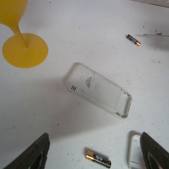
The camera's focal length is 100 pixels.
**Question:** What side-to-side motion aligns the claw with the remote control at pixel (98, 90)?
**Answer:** 1.0 cm to the right

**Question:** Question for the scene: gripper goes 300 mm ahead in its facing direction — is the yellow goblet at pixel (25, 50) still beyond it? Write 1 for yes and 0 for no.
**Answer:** 0

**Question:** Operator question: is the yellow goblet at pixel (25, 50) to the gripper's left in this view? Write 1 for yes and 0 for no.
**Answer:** 1

